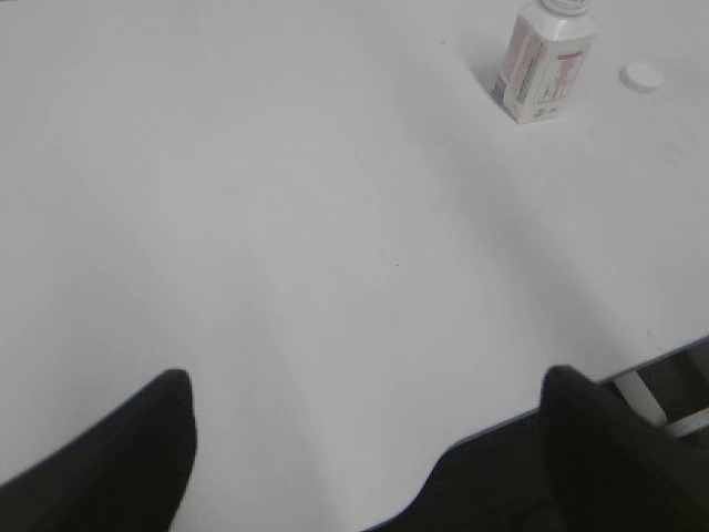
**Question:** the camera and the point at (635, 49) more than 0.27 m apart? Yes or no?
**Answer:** yes

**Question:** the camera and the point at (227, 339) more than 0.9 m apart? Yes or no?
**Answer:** no

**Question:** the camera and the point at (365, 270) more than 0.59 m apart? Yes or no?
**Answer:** no

